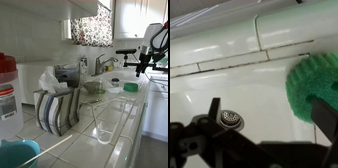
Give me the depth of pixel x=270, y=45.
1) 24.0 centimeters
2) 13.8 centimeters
1
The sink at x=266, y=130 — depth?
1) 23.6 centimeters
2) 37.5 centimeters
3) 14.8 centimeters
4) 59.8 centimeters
4
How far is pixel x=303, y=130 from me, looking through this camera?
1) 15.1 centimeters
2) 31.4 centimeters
2
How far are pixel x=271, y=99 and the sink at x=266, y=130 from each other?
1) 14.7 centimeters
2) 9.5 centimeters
1
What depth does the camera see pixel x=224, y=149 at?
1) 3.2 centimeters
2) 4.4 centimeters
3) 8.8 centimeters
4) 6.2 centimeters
3
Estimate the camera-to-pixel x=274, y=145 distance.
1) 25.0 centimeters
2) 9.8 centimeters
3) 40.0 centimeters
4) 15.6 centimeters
2
